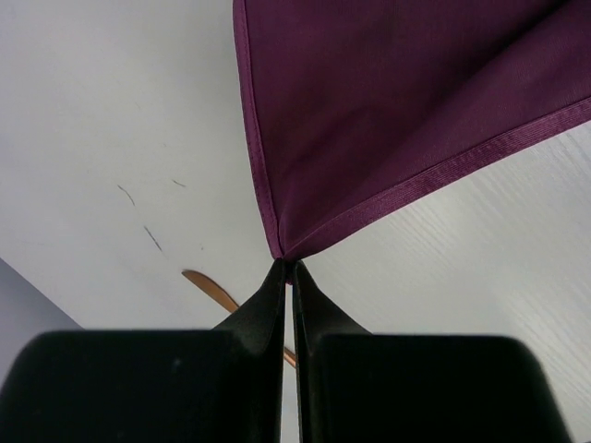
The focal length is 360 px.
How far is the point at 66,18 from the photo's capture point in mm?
229

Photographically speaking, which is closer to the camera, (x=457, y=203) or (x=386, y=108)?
(x=386, y=108)

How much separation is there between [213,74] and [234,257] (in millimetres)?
132

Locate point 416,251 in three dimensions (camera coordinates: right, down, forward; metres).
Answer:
(0.075, 0.018, 0.228)

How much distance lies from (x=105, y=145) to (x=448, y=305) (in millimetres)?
269

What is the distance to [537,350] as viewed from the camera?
233 millimetres

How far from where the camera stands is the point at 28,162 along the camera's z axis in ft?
1.003

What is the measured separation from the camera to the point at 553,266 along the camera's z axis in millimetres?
204

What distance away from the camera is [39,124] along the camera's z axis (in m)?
0.280

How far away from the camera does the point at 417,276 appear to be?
236mm

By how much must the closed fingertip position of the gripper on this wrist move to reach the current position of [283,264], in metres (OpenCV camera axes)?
(-0.001, -0.003, -0.013)

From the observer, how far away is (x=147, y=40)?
0.218 meters

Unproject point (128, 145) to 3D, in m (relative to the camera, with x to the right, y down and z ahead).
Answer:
(-0.121, -0.057, 0.261)

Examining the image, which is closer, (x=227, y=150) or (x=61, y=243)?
(x=227, y=150)

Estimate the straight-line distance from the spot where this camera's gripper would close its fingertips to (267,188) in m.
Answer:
0.066

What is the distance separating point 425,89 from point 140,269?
27.3 cm

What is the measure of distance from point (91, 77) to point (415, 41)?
0.209 m

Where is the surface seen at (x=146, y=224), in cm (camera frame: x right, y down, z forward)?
(-12.2, 0.1, 29.5)

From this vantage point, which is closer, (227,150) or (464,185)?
(464,185)

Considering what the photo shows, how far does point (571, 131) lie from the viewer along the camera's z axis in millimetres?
170

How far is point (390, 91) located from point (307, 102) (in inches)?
1.67

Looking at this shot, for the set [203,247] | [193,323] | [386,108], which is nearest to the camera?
[386,108]

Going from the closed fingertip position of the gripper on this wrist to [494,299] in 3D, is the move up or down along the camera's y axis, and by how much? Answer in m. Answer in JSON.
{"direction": "down", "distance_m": 0.029}

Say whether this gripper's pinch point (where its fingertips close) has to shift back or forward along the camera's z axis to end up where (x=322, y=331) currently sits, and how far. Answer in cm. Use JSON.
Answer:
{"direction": "back", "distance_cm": 7.3}

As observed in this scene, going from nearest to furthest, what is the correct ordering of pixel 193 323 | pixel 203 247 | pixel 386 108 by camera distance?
pixel 386 108, pixel 203 247, pixel 193 323

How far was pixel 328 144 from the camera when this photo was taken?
19.0 centimetres
